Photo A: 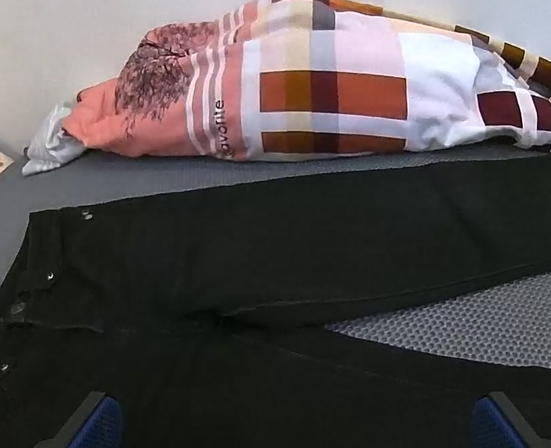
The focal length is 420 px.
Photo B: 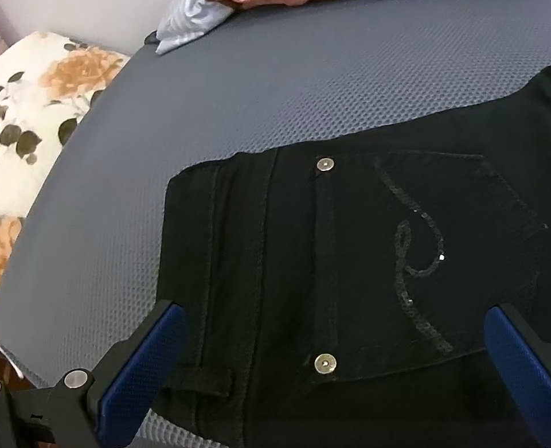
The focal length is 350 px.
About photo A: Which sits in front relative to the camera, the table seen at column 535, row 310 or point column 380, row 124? the table seen at column 535, row 310
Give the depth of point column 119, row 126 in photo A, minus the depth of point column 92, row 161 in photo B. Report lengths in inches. 5.8 in
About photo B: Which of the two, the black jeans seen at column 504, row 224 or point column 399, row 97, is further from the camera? point column 399, row 97
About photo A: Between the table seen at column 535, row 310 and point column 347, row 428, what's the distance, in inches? roughly 7.4 in
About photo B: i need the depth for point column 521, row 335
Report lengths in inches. roughly 3.2 in
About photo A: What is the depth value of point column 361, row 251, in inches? roughly 14.2 in
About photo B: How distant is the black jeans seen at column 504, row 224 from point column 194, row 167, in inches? roughly 7.8 in
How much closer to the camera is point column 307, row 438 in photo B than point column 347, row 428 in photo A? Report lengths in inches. 3.6 in
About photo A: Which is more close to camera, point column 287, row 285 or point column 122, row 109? point column 287, row 285
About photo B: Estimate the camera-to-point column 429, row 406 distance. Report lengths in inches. roughly 5.2 in
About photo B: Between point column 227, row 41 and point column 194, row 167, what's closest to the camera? point column 194, row 167
